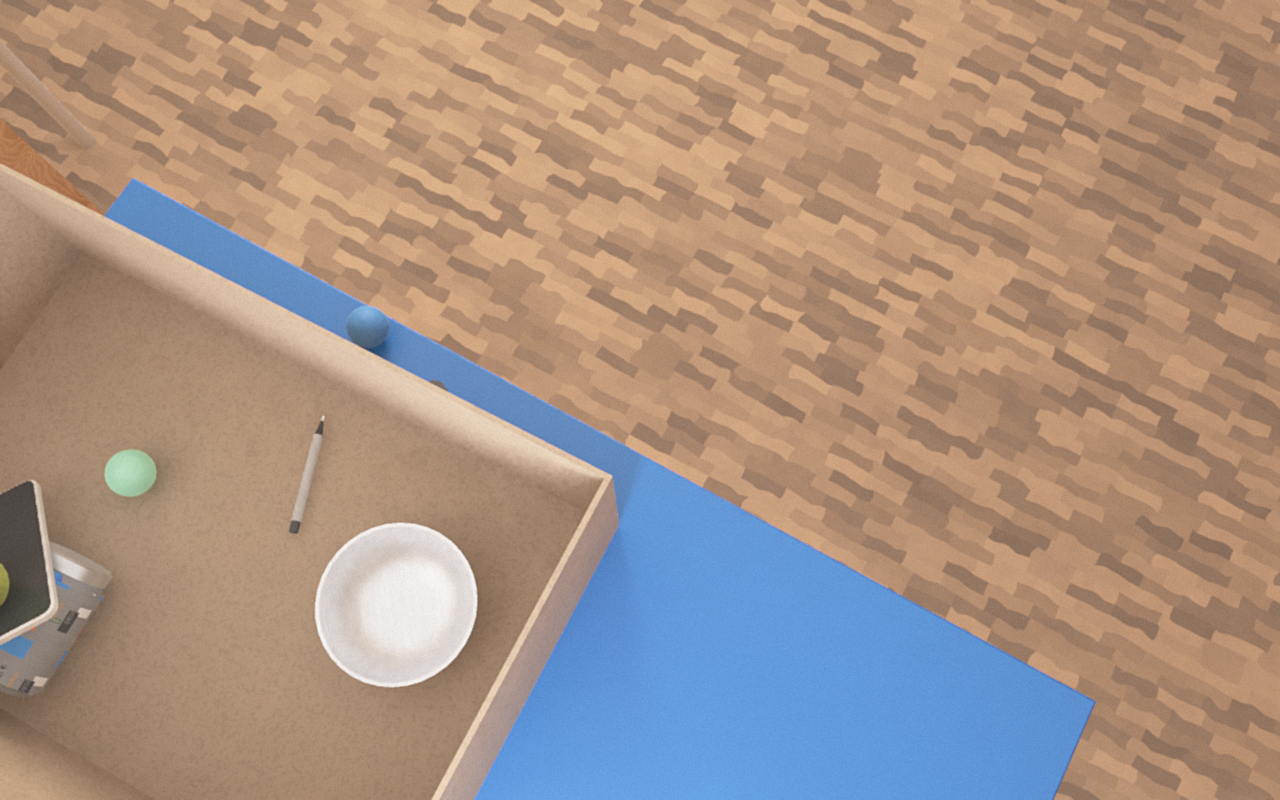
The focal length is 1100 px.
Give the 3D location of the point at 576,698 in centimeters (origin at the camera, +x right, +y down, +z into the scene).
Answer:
(-5.6, 26.4, 97.5)

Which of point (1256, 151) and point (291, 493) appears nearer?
point (291, 493)

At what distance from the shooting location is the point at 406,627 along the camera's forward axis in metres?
0.98

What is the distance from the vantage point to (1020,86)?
210.6 centimetres

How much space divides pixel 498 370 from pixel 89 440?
3.154ft

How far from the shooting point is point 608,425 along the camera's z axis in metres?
1.93

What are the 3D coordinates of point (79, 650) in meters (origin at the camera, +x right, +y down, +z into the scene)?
(-0.501, 0.224, 0.985)

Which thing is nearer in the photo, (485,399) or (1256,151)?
(485,399)

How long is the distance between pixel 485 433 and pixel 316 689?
0.968ft

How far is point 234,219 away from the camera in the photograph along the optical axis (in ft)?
6.69

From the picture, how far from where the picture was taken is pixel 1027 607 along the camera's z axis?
6.038 ft

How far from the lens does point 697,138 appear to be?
2.08m

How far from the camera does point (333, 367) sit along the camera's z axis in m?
0.96

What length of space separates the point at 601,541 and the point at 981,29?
1.62m

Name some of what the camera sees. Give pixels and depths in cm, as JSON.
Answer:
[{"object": "jar", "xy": [57, 633], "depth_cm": 93.7}, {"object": "bowl", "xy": [396, 604], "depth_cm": 99.1}]

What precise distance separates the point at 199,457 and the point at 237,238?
0.734 feet

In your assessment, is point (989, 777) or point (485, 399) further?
point (485, 399)

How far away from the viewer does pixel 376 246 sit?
2.02 m
